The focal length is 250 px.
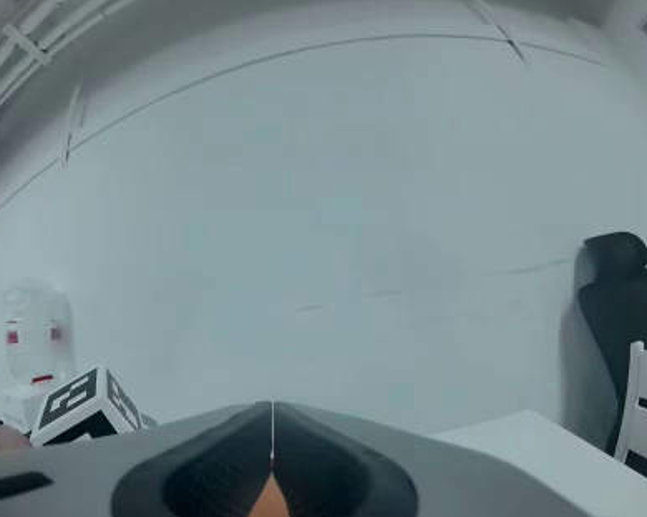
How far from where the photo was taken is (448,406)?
0.689 m

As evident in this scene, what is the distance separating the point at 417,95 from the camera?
880 millimetres

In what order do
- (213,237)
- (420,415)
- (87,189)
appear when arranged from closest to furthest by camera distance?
(420,415)
(213,237)
(87,189)

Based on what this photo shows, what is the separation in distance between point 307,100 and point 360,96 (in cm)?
20.1

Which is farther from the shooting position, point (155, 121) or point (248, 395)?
point (155, 121)

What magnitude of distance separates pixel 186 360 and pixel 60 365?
715mm

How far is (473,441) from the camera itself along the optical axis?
1.310 ft

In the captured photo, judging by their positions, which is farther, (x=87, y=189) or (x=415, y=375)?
(x=87, y=189)

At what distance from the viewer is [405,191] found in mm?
813

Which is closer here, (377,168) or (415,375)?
(415,375)

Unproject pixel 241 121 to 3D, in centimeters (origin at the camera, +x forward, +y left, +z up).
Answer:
(88.9, 30.5, 54.5)

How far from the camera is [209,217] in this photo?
0.824 metres

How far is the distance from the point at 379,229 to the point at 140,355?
3.200 ft

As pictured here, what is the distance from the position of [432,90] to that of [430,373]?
1021 mm

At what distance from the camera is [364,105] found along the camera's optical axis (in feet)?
2.879

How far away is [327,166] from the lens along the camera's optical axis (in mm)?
838

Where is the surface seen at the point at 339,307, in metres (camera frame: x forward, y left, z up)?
(0.757, -0.050, -0.148)

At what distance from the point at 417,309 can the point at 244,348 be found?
21.79 inches

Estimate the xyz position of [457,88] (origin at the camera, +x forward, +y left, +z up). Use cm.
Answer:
(88.2, -55.4, 67.9)

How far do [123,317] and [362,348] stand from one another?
90.4cm

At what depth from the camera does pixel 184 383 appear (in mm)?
726

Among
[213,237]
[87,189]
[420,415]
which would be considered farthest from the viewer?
[87,189]

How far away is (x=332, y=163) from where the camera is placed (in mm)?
839
